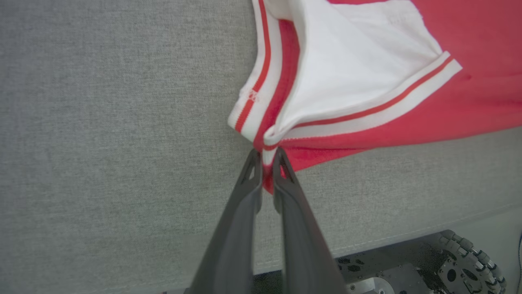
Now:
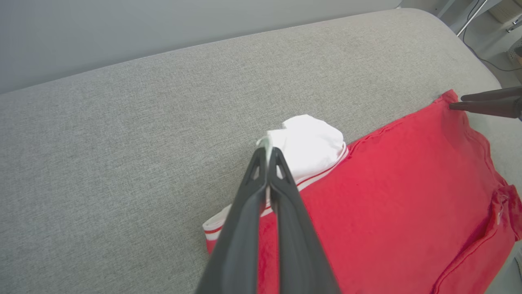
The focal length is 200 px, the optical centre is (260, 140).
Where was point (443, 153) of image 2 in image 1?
out of view
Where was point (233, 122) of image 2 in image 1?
out of view
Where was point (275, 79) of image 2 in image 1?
out of view
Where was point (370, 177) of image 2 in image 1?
out of view
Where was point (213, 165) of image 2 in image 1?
out of view
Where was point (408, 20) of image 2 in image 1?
out of view
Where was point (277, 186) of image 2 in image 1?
on the gripper
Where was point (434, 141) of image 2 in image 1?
out of view
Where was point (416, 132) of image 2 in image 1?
out of view
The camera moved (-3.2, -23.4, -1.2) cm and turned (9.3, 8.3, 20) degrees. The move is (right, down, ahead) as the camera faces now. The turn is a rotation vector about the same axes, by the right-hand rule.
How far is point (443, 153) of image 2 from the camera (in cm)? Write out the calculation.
Match in image 1: out of view, so can't triangulate
Estimated depth ≈ 28.4 cm
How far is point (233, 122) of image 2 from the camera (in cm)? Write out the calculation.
Match in image 1: out of view, so can't triangulate
Estimated depth ≈ 23.3 cm
